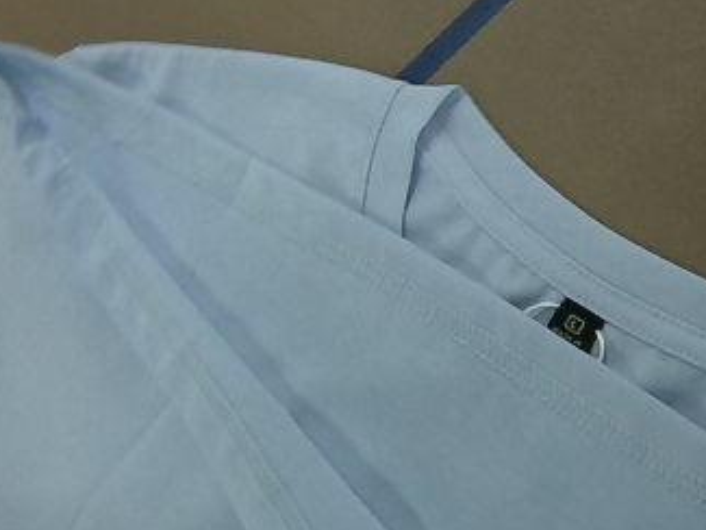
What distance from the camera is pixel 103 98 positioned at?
1.359 feet

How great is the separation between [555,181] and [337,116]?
8.6 centimetres

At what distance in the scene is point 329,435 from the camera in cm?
33.4

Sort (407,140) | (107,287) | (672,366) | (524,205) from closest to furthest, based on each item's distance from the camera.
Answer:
(672,366) < (524,205) < (407,140) < (107,287)

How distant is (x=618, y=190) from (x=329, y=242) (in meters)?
0.102

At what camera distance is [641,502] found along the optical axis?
0.283 m

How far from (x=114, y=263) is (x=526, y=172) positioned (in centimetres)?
16.5

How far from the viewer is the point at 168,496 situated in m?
0.360

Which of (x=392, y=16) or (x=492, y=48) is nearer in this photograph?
(x=492, y=48)

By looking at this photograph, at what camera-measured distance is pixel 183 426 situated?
36.3 centimetres

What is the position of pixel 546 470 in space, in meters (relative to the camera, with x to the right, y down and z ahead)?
(0.058, 0.062, 0.299)

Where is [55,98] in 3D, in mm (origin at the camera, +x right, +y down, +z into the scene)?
(-121, -68, 428)

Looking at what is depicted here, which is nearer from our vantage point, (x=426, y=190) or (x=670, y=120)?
(x=670, y=120)

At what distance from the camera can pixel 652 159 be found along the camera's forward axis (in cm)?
30.7

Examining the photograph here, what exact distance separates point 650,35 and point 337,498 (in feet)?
0.589

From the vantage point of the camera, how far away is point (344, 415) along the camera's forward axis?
1.090 ft

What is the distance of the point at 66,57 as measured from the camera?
0.434m

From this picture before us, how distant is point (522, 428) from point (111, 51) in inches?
9.23

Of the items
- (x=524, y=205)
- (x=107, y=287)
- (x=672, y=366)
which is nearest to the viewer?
(x=672, y=366)

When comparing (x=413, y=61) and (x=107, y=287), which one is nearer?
(x=413, y=61)

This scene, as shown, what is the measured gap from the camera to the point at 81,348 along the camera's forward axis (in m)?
0.399

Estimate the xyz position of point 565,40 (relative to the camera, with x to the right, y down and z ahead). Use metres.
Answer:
(0.071, -0.075, 0.329)

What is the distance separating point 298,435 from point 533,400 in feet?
0.262
